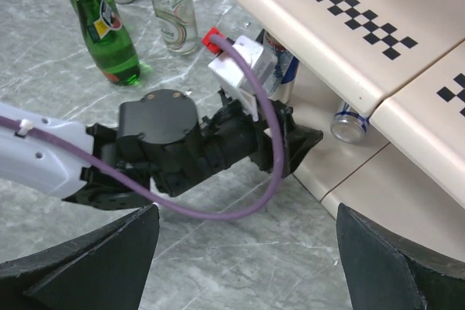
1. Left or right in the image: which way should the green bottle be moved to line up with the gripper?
Right.
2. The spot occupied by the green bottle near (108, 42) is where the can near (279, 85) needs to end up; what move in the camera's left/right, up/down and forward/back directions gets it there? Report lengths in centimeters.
Left 25.3 centimetres, up 6.9 centimetres, forward 1.8 centimetres.
